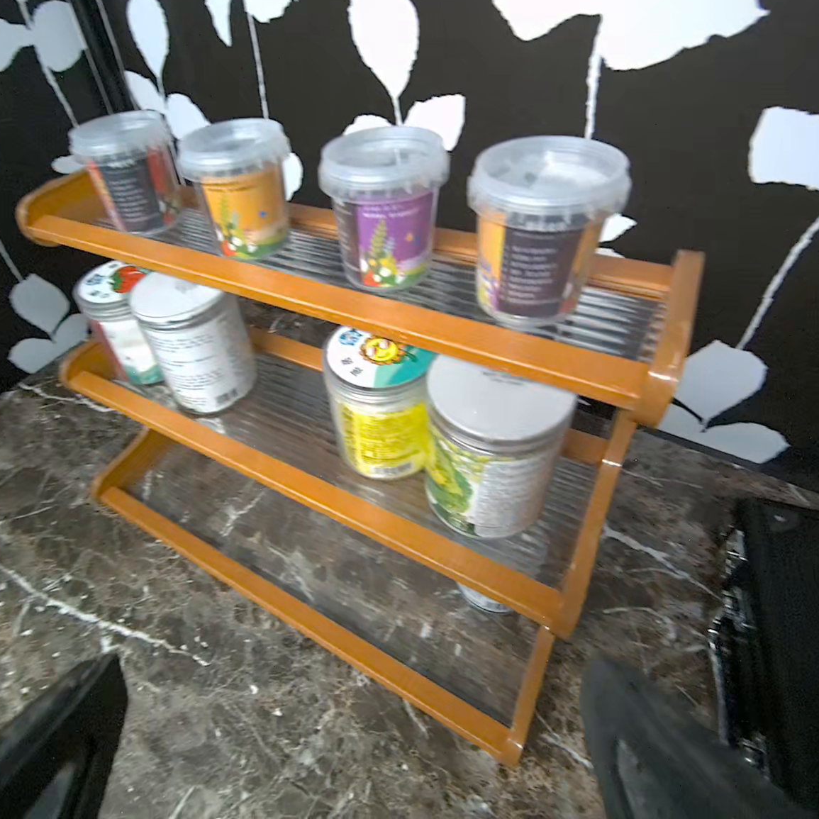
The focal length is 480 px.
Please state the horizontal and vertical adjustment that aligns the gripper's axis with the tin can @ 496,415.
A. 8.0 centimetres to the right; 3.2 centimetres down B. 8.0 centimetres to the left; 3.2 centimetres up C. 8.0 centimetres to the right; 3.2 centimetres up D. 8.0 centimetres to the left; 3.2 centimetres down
A.
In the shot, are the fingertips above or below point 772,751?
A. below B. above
B.
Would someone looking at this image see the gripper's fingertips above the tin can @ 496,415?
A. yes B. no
B.
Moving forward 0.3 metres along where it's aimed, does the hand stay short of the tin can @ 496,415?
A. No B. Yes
A.
